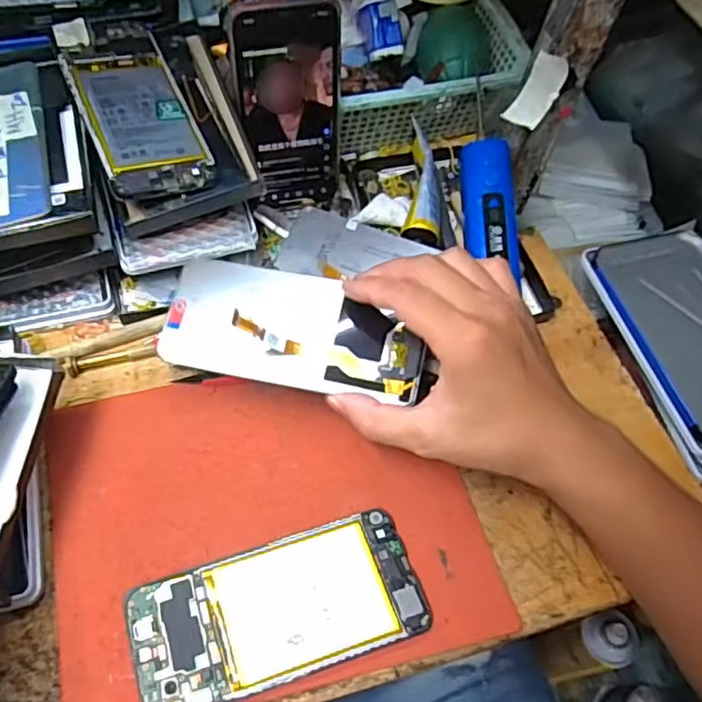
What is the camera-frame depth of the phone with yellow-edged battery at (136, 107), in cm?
44.6
